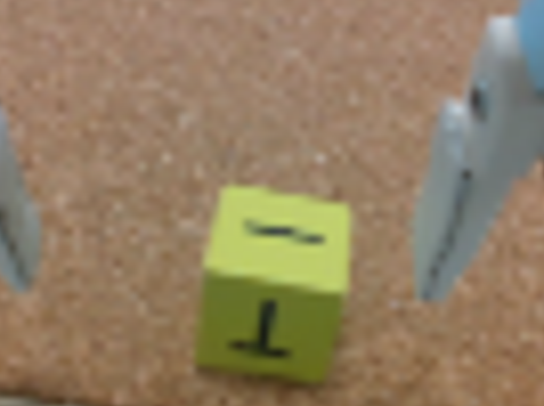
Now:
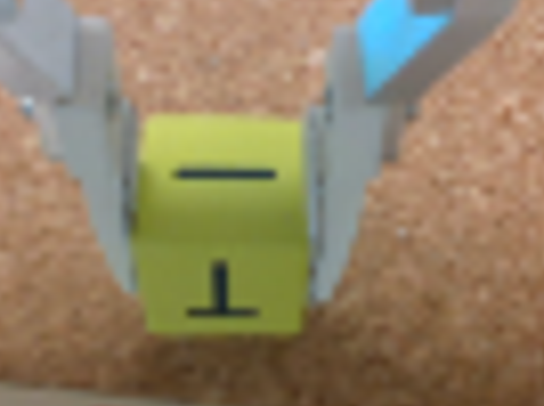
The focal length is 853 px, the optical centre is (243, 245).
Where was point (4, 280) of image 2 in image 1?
[28, 308]
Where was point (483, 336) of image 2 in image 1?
[469, 394]
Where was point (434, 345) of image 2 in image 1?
[426, 397]
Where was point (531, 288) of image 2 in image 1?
[510, 358]
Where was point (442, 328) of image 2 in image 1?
[433, 385]
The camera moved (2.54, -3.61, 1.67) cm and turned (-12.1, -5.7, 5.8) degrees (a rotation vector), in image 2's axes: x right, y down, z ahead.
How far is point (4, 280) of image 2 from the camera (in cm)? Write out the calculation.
In image 1: (28, 308)
Lens distortion: small
With the camera's turn undone = (28, 308) rotated by (12.1, 5.7, -5.8) degrees = (114, 145)
Shift in y = 145 - 280 = -135 px
Pixels from centre = 145 - 245 = -100 px
Depth = (focal length * move down - pixels from centre * move ahead) / shift = (853 * (-3.61) - (-100) * 1.67) / (-135) = (-3079.33 - (-167)) / (-135) = -2912.33 / (-135) = 21.6 cm
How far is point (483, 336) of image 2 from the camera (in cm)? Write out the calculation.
In image 1: (469, 394)
Lens distortion: small
With the camera's turn undone = (469, 394) rotated by (12.1, 5.7, -5.8) degrees = (565, 186)
Shift in y = 186 - 336 = -150 px
Pixels from centre = 186 - 245 = -59 px
Depth = (focal length * move down - pixels from centre * move ahead) / shift = (853 * (-3.61) - (-59) * 1.67) / (-150) = (-3079.33 - (-98.53)) / (-150) = -2980.8 / (-150) = 19.9 cm
